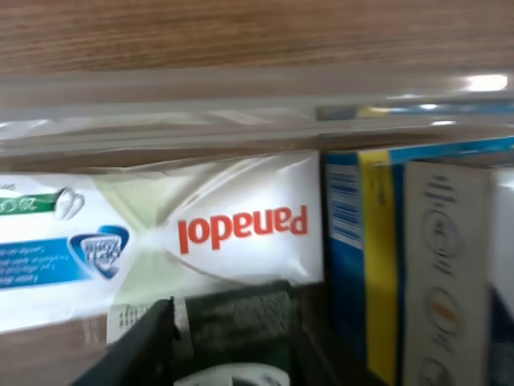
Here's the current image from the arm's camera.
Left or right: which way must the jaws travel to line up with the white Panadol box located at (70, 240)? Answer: left
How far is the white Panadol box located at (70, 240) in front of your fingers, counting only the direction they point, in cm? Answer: approximately 3.3 centimetres
